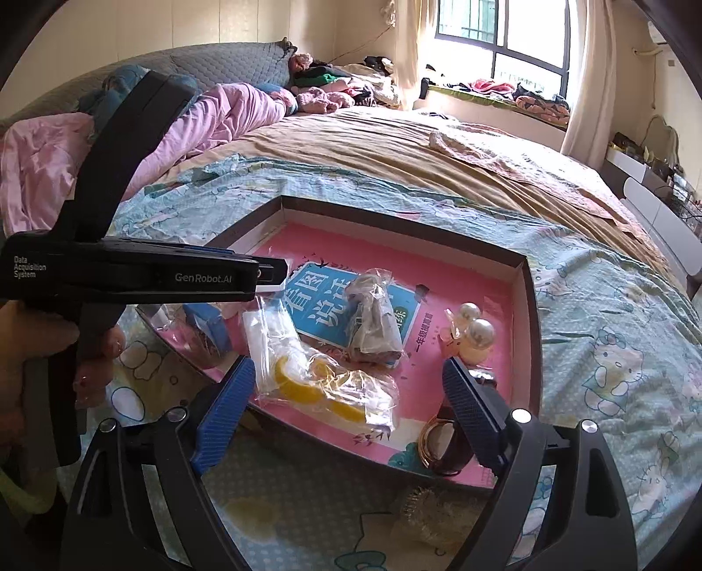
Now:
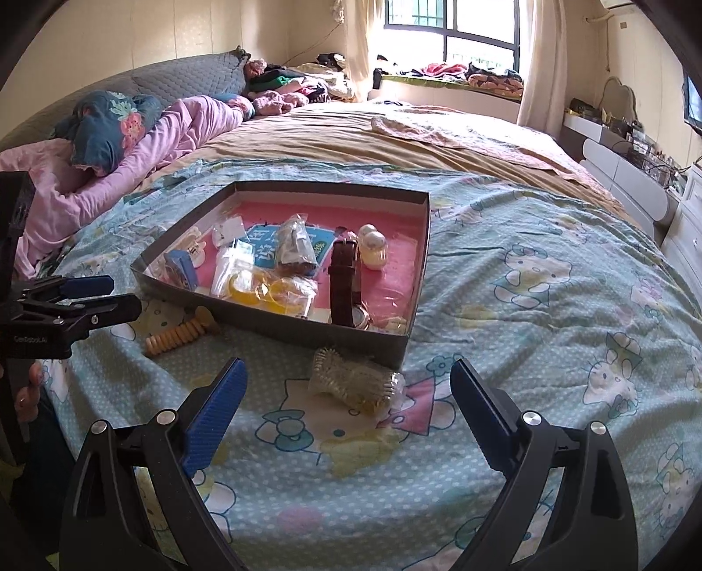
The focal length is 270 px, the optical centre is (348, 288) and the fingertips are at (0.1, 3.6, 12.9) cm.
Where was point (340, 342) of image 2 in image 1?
[442, 485]
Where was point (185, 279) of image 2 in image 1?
[213, 345]
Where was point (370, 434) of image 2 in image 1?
out of view
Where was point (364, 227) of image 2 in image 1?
[466, 307]
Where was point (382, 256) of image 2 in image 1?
[487, 353]
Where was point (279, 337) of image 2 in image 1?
[351, 456]
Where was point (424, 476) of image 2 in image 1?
out of view
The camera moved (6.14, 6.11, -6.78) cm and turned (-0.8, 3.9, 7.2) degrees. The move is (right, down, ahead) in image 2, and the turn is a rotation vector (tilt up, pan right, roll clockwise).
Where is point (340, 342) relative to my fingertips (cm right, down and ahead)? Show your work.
Same point in image 1: (442, 485)
Lens distortion: too large to triangulate
Estimated depth ≈ 18.1 cm
Right of the camera = (x - centre x) × depth / focal length = (340 - 348) × 18.1 / 270 = -0.5 cm
Down from the camera = (y - centre y) × depth / focal length = (342 - 288) × 18.1 / 270 = 3.6 cm
Offset = (right, down, depth) - fingertips = (-0.5, 3.6, 18.1) - (0.1, 3.6, 12.9) = (-0.6, 0.0, 5.2) cm
Would closing now pinch that exact spot? no
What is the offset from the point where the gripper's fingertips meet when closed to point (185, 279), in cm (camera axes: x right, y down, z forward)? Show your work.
Same point in image 1: (213, 345)
Lens distortion: too large to triangulate
Estimated depth ≈ 23.7 cm
Right of the camera ≈ -16.4 cm
Down from the camera ≈ -0.9 cm
Offset = (right, down, depth) - fingertips = (-16.4, -0.9, 23.7) - (0.1, 3.6, 12.9) = (-16.5, -4.5, 10.8) cm
Would closing now pinch that exact spot? no
